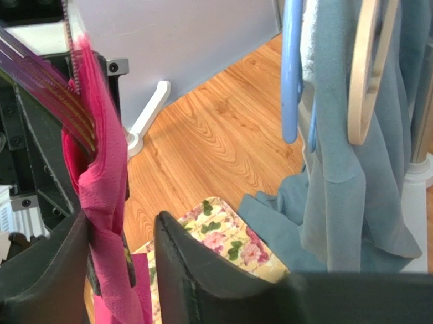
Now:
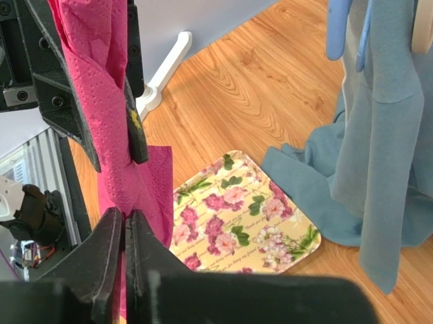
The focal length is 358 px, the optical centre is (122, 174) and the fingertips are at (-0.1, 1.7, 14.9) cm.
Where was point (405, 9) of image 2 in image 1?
[340, 112]
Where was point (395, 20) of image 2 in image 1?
[334, 119]
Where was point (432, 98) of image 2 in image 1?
[376, 171]
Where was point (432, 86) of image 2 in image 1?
[374, 162]
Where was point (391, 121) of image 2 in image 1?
[339, 197]
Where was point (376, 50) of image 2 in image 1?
[322, 140]
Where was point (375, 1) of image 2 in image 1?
[317, 103]
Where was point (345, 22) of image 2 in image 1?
[296, 110]
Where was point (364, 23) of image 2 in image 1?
[312, 116]
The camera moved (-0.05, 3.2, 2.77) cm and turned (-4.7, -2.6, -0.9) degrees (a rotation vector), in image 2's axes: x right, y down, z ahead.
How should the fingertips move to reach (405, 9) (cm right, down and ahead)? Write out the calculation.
Same point in image 1: (340, 112)
Lens distortion: small
With the camera's turn undone = (340, 112) rotated by (4.7, 2.6, 0.9) degrees = (368, 83)
Shift in y = 83 - 9 = 74 px
Pixels from centre = 83 - 174 = -91 px
Depth = (focal length * move down - pixels from centre * move ahead) / shift = (358 * 3.2 - (-91) * 2.77) / 74 = (1145.6 - (-252.07)) / 74 = 1397.67 / 74 = 18.9 cm
Right of the camera ≈ 15.1 cm
Down from the camera ≈ -8.8 cm
Offset = (right, down, depth) - fingertips = (15.1, -8.8, 18.9) - (-0.1, 1.7, 14.9) = (15.2, -10.5, 4.0) cm
Between the fingers? no
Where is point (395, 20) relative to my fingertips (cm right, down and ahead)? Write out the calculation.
Same point in image 1: (334, 119)
Lens distortion: small
With the camera's turn undone = (334, 119) rotated by (4.7, 2.6, 0.9) degrees = (361, 90)
Shift in y = 90 - 20 = 70 px
Pixels from centre = 90 - 174 = -84 px
Depth = (focal length * move down - pixels from centre * move ahead) / shift = (358 * 3.2 - (-84) * 2.77) / 70 = (1145.6 - (-232.68)) / 70 = 1378.28 / 70 = 19.7 cm
Right of the camera ≈ 15.2 cm
Down from the camera ≈ -8.6 cm
Offset = (right, down, depth) - fingertips = (15.2, -8.6, 19.7) - (-0.1, 1.7, 14.9) = (15.3, -10.3, 4.8) cm
Between the fingers? no
